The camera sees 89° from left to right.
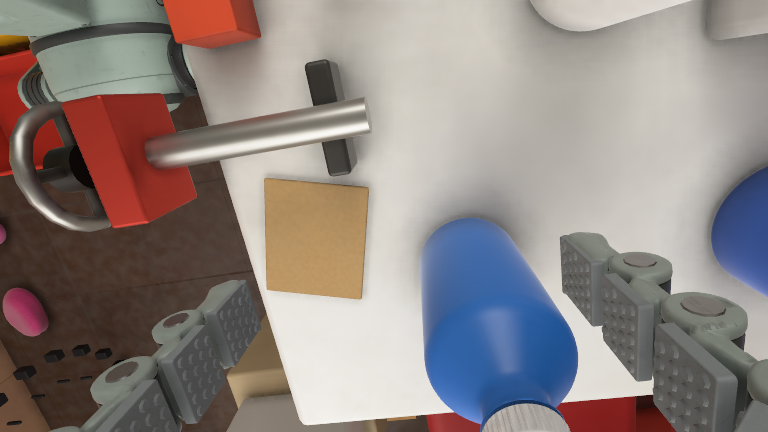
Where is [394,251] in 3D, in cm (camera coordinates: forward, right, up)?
(38.6, 1.0, -3.5)

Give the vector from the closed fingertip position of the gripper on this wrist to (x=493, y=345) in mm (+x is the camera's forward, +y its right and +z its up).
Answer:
(67, 54, -45)

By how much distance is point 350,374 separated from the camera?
1.432ft

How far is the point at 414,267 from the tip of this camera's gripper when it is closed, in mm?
245

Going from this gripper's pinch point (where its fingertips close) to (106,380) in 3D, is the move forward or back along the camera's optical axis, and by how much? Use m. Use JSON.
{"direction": "back", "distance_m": 0.047}

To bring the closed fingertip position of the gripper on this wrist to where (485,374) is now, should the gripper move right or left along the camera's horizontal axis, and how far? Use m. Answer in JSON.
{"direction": "right", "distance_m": 0.049}

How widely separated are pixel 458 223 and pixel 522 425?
0.656 ft

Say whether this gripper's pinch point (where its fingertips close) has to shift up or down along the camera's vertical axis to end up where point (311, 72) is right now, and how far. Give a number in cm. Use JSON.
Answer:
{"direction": "up", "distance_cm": 13.4}

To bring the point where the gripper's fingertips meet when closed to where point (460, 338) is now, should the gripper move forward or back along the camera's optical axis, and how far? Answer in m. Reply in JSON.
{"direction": "forward", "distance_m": 0.076}

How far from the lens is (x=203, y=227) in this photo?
1.339 meters

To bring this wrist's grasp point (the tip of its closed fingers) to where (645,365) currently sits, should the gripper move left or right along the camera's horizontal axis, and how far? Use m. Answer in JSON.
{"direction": "right", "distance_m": 0.058}

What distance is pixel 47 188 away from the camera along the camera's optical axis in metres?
1.332

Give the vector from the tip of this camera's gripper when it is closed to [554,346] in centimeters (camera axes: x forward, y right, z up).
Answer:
(7.0, 8.9, -4.7)

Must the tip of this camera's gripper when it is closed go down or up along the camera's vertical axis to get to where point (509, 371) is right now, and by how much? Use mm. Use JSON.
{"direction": "down", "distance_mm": 57}

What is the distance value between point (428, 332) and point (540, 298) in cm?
7.2

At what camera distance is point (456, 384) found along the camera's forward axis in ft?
0.733

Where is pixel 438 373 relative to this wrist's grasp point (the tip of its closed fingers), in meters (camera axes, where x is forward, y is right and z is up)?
(0.087, 0.026, -0.069)

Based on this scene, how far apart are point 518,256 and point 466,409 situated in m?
0.122

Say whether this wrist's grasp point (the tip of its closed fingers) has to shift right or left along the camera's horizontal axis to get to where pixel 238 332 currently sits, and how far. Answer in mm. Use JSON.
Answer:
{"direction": "left", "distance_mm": 58}

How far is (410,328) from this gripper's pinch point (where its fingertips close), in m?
0.282
